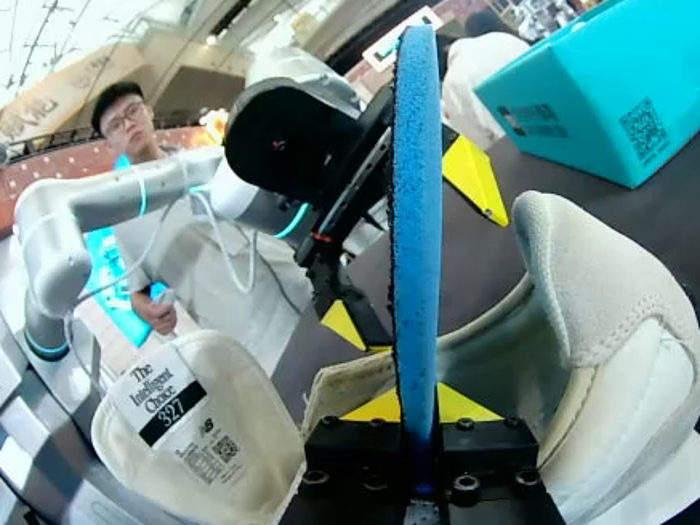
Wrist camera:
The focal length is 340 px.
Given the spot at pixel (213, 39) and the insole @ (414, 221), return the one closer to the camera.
insole @ (414, 221)
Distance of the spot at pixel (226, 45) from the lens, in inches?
206.5
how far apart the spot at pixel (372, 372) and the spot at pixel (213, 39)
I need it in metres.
6.838
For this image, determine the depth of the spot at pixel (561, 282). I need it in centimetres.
7.3
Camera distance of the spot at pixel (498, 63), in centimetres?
86.9
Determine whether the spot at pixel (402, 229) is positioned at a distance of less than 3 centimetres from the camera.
no
